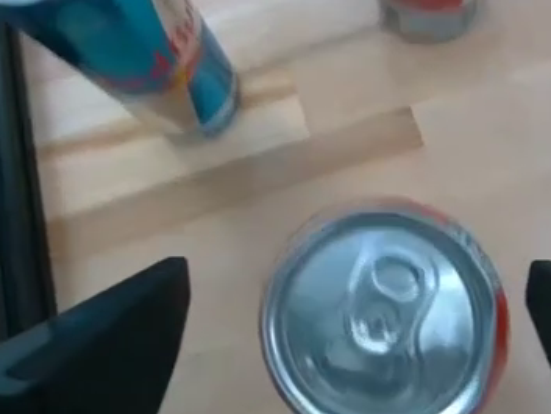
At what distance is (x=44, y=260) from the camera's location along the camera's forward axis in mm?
271

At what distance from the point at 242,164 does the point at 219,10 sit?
92 mm

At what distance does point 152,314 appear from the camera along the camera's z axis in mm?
89

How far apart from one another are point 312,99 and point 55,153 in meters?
0.145

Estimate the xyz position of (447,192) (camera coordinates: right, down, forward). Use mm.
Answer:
(83, -7, 237)

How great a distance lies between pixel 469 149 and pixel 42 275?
22.3 centimetres

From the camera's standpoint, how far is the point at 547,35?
9.44 inches

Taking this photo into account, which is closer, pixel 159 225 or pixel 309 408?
pixel 309 408

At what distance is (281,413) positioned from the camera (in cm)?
23.6

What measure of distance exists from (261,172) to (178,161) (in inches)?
1.79

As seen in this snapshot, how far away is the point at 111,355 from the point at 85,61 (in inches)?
5.08

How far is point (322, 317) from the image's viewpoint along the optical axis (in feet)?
0.406

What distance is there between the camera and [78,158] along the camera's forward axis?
28.3cm

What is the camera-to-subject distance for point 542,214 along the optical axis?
0.226 metres

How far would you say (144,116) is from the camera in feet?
0.760

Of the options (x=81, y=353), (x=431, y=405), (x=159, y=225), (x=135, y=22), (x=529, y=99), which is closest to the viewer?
(x=81, y=353)

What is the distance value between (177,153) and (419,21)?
139mm

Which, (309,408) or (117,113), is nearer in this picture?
(309,408)

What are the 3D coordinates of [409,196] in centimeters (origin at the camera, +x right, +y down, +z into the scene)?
(6.5, -0.5, 24.1)

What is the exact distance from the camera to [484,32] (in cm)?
24.7

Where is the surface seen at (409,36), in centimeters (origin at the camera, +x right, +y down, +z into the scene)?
(6.8, -8.6, 24.9)

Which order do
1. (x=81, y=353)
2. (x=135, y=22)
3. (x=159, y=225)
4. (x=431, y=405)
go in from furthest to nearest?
(x=159, y=225), (x=135, y=22), (x=431, y=405), (x=81, y=353)

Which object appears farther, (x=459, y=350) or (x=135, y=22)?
(x=135, y=22)
